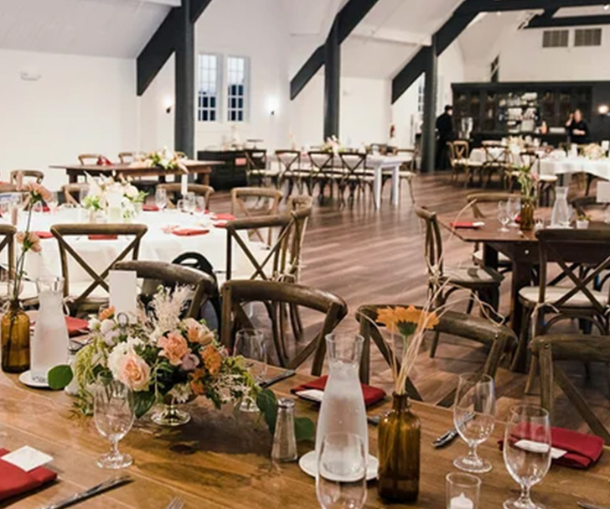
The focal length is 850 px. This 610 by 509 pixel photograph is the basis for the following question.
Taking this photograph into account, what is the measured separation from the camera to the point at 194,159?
1462 cm

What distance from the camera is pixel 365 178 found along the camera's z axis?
1402 cm

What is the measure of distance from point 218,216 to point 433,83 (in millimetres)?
15441

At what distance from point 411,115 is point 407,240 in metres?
13.3

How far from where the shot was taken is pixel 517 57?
22566mm

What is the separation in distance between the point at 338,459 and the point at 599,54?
71.6 feet

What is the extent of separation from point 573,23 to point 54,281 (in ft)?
69.2

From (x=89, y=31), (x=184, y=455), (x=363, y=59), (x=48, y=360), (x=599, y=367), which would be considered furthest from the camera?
(x=363, y=59)

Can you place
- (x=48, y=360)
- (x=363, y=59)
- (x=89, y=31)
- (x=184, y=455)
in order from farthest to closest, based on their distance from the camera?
(x=363, y=59) → (x=89, y=31) → (x=48, y=360) → (x=184, y=455)

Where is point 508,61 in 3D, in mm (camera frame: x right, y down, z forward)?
(5362, -5118, 22773)

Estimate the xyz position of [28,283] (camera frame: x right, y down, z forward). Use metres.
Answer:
(-1.58, 0.17, 4.77)

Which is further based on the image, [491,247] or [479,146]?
[479,146]

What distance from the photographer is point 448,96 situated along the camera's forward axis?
23.0 m

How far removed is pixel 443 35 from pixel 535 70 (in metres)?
3.31

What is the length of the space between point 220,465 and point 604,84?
21286 mm

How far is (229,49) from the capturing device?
16.1 meters

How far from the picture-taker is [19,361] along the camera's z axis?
240 cm

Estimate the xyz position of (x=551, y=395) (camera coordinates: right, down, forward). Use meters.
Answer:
(0.66, 0.38, 2.40)

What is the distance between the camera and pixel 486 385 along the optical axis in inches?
74.3

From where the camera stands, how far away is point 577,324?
630 cm

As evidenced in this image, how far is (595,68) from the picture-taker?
70.6 feet

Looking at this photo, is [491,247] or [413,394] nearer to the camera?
[413,394]
